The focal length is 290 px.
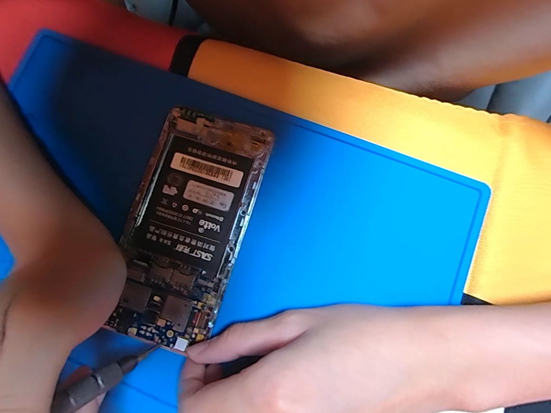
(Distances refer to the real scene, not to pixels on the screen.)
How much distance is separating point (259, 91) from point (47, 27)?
0.16 meters

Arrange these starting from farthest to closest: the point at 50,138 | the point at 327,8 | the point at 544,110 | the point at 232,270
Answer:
the point at 544,110 → the point at 327,8 → the point at 50,138 → the point at 232,270

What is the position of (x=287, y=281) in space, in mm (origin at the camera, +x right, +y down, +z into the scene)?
(7, 46, 180)

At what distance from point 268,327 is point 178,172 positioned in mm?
107

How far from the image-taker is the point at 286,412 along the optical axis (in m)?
0.11

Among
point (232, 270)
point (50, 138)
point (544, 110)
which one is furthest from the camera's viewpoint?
point (544, 110)

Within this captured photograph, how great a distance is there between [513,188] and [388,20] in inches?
5.84

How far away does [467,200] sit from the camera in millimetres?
183

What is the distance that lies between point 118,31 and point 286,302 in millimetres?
225

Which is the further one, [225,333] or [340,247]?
[340,247]

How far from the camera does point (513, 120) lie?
0.20m

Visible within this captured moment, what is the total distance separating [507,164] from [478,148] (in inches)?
0.74

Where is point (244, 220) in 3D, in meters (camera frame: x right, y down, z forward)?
(-0.019, 0.009, 0.179)

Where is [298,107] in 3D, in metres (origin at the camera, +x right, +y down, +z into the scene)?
(0.016, -0.069, 0.205)

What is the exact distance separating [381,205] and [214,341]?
13.2cm

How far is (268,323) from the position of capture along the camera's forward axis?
0.15m

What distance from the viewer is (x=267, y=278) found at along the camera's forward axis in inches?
7.04

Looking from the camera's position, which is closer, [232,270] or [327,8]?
[232,270]

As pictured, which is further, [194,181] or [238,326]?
[194,181]

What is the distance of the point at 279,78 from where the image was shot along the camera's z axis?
0.20 metres

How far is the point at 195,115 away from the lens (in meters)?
0.19

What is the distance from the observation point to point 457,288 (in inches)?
6.82

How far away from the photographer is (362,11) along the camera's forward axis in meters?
0.23
